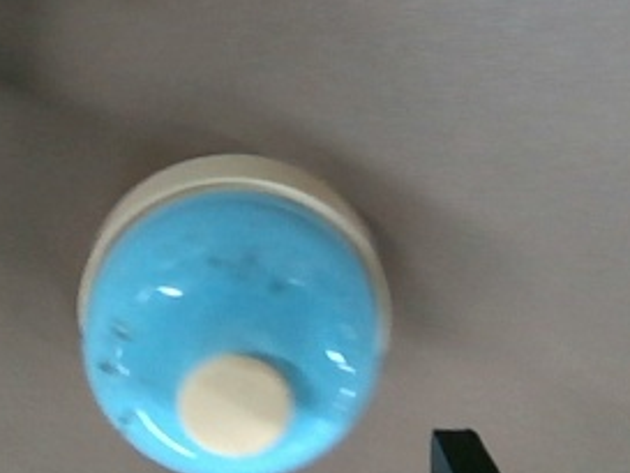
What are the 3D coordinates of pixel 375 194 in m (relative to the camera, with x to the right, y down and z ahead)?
(0.012, -0.009, 0.190)

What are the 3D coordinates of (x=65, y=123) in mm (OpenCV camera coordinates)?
(-51, -23, 179)

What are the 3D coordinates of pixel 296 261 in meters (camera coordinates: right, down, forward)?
(-0.004, 0.004, 0.167)

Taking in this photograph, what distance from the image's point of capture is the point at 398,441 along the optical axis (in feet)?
0.70

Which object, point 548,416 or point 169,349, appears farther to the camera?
point 548,416

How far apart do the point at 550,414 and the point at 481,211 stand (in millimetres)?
53

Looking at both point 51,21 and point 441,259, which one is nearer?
point 51,21

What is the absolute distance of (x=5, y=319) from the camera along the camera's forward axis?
19.5cm

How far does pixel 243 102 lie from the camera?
7.06 inches

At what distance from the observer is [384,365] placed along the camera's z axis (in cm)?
20.6

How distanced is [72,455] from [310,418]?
0.226 feet

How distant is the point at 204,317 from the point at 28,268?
0.05 metres

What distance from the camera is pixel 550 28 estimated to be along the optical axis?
17.7cm

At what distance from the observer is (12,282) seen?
0.19 meters

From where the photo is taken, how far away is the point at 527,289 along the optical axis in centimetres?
20.1

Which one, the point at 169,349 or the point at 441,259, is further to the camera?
the point at 441,259

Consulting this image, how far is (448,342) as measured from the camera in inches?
8.05

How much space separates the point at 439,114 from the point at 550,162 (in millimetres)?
26

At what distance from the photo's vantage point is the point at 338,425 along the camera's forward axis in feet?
0.58

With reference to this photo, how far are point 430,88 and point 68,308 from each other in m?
0.09

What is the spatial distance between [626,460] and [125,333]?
12.3cm
